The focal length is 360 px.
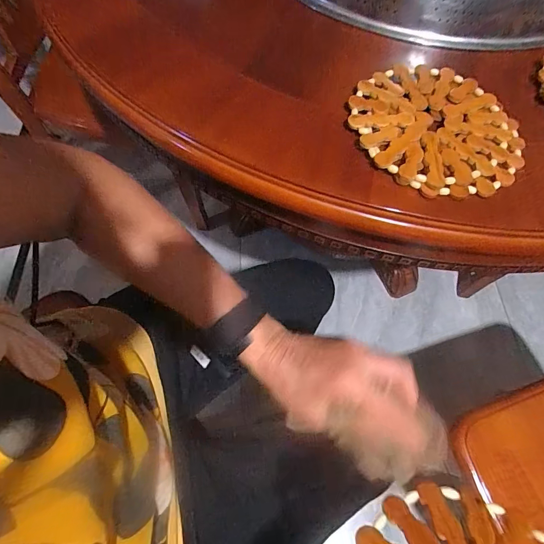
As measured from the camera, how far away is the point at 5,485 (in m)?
0.179

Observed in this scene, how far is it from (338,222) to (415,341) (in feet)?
2.585

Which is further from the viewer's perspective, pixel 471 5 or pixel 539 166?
pixel 471 5

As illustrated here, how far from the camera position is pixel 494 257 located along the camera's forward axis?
0.363 m

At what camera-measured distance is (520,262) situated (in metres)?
0.372

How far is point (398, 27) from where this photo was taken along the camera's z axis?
1.400 feet

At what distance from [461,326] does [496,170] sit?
79.7 centimetres

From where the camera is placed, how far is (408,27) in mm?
424

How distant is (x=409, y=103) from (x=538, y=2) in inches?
8.48

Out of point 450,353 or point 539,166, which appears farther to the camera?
point 450,353

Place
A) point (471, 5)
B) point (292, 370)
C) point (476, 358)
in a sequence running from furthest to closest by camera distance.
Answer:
point (476, 358)
point (471, 5)
point (292, 370)

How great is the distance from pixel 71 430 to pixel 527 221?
0.397 metres

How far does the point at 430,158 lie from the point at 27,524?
0.387 metres

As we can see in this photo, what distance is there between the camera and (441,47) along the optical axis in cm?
43.0

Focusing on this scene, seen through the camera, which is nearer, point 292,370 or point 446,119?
point 292,370

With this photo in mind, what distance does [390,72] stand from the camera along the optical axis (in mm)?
385

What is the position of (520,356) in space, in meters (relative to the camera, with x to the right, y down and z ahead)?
(0.655, 0.220, 0.951)

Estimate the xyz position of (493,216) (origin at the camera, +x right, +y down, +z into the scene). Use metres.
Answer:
(0.206, -0.052, 0.330)

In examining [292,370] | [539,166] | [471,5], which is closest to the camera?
[292,370]

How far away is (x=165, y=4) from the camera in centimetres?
57.4

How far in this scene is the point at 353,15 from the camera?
16.76 inches

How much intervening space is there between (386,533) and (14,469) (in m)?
0.238

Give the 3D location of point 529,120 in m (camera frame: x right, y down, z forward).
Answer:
(0.274, -0.162, 0.373)
